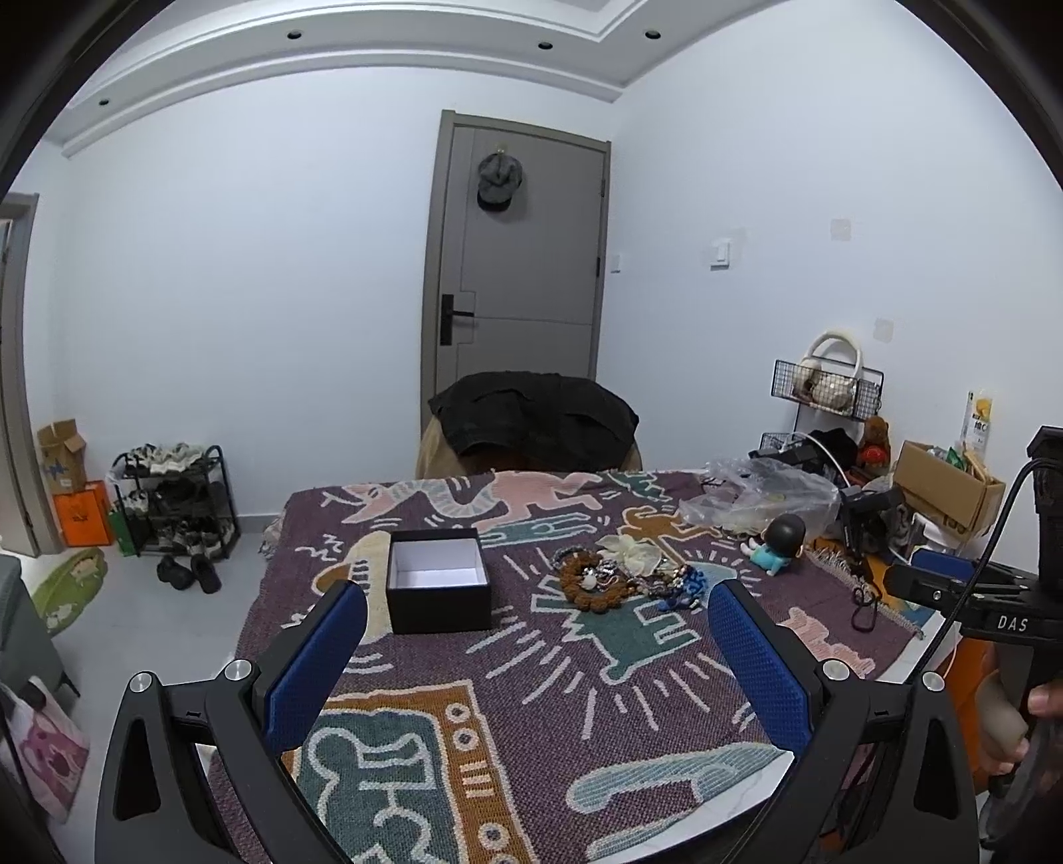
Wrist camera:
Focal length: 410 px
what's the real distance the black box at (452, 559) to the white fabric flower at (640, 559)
23.8 centimeters
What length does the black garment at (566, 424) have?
49.0 centimeters
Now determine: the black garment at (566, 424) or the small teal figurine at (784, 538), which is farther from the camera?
the black garment
